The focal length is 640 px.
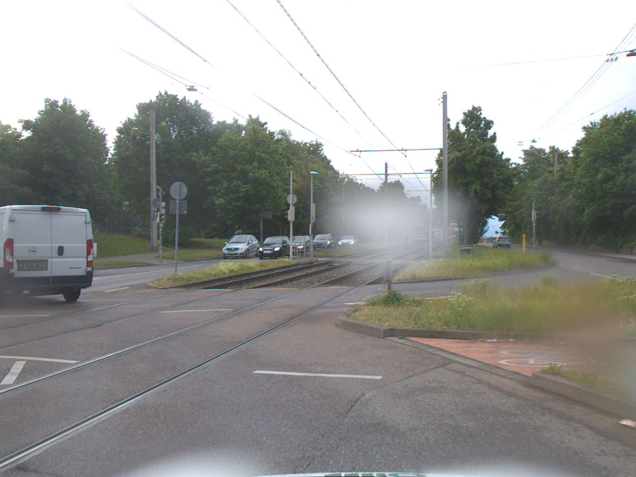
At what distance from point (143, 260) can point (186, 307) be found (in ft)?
86.4

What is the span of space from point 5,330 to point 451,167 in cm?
4421

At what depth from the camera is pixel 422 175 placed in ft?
147

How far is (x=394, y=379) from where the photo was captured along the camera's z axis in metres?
6.95

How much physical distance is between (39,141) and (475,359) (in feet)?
131

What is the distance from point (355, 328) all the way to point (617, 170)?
157 feet

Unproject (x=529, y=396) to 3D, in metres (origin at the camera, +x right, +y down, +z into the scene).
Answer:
(2.02, 1.43, 6.06)

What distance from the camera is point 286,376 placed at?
7.17m

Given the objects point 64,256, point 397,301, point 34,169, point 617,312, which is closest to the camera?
point 617,312

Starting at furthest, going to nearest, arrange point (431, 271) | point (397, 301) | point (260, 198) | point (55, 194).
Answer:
point (260, 198)
point (55, 194)
point (431, 271)
point (397, 301)

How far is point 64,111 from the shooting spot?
42292mm

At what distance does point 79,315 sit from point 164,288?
6.14m

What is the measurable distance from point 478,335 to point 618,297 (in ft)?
16.7

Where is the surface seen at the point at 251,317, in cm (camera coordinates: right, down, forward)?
(-131, 148, 1277)

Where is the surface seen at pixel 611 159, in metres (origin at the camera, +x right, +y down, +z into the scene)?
(26.10, -6.70, 56.03)

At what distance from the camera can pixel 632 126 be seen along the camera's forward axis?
50485 mm

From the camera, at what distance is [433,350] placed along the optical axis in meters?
8.37

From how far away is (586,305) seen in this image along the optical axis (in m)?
12.4

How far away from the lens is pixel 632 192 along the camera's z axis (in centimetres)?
4847

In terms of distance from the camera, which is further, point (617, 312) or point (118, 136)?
point (118, 136)

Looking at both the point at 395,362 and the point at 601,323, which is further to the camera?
the point at 601,323

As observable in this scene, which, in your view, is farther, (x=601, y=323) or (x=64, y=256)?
(x=64, y=256)

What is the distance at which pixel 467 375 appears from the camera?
7044mm
